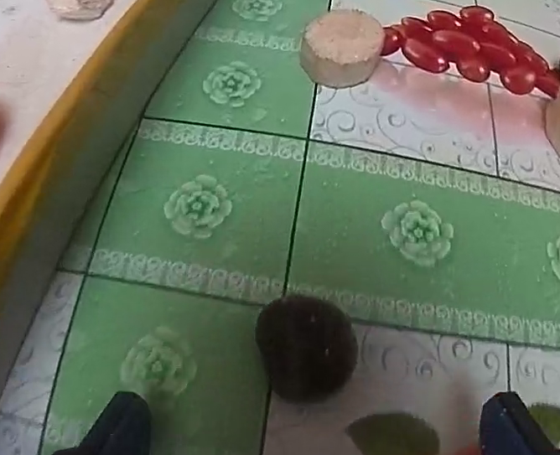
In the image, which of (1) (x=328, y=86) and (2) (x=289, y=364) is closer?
(2) (x=289, y=364)

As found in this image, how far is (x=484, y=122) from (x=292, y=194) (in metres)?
0.080

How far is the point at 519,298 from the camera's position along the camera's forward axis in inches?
5.74

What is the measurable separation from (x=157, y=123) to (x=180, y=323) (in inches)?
2.81

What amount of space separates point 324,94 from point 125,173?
0.244ft

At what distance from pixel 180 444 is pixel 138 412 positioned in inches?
0.95

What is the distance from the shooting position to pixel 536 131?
0.589 ft

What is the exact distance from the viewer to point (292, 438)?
0.123m

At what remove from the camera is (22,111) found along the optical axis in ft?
0.555

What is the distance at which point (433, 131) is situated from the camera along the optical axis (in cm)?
17.5

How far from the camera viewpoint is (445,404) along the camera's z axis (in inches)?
5.08

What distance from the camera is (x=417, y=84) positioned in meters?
0.186

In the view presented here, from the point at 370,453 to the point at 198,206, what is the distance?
0.285 ft

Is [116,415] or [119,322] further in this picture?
[119,322]

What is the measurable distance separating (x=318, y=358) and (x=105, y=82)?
0.088 meters

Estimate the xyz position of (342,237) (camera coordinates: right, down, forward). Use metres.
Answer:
(0.019, 0.003, 0.153)

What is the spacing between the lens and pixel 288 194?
15.9cm

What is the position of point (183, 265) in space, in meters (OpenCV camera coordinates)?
(-0.028, 0.011, 0.145)

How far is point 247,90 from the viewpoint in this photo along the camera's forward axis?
0.585ft

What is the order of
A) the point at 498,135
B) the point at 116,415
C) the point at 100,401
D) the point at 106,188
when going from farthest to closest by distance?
the point at 498,135, the point at 106,188, the point at 100,401, the point at 116,415

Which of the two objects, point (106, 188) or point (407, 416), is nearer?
point (407, 416)

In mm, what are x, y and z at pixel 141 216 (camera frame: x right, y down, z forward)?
(-42, -4, 152)

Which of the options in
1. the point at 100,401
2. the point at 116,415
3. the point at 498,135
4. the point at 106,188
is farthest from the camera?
the point at 498,135
